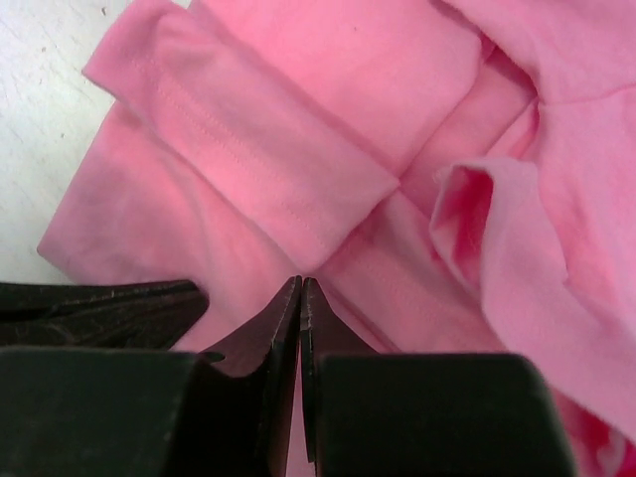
**Estimate the real-world distance between pixel <201, 362> and pixel <565, 303>. I need it in metres.**
0.106 m

**Estimate the real-world distance between pixel <427, 202> and pixel <581, 214>. I need it in metres.**
0.053 m

**Estimate the real-world distance between pixel <124, 295> and pixel <93, 287>. I need it in metres.**
0.011 m

**So which is further, pixel <427, 202> or pixel <201, 362>?**
Pixel <427, 202>

**What's the range from the camera to pixel <93, 287>? I need it in metres.**
0.145 m

